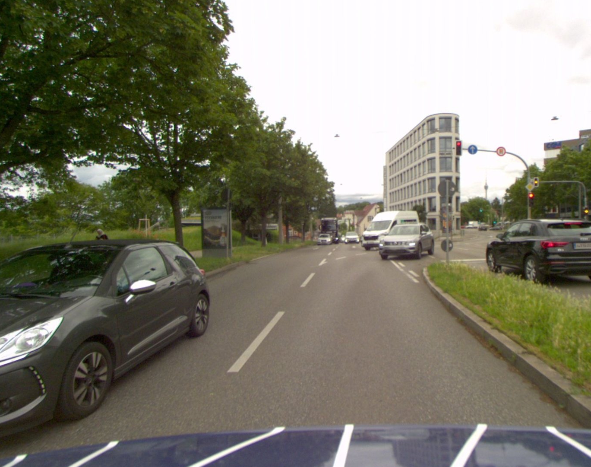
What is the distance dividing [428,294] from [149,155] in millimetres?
10827

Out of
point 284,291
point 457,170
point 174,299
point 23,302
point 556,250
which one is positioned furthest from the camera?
point 457,170

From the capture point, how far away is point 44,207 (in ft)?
59.4

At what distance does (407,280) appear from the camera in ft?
38.2

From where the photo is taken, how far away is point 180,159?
14.3m

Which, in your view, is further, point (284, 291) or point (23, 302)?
point (284, 291)

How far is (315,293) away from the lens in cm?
991

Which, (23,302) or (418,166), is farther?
(418,166)

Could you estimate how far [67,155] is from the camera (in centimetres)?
839

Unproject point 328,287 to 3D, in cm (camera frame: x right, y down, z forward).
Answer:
(100, 149, 1083)

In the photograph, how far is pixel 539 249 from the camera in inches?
326

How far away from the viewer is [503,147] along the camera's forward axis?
72.0 ft

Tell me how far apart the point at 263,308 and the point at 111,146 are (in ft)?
15.1

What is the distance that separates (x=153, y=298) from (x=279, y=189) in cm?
2295

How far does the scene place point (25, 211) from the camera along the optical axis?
1615 centimetres

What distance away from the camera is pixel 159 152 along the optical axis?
1425 cm

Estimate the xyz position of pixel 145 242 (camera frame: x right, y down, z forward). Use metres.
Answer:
(-8.97, 0.53, 25.99)

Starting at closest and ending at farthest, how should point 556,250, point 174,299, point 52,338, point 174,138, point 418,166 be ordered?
1. point 52,338
2. point 174,299
3. point 556,250
4. point 174,138
5. point 418,166

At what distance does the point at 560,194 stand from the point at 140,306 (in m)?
73.1

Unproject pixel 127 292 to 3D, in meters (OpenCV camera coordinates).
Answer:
(-1.89, 0.68, 4.91)

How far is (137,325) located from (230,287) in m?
7.40

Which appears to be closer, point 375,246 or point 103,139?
point 103,139

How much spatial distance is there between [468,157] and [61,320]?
910 inches
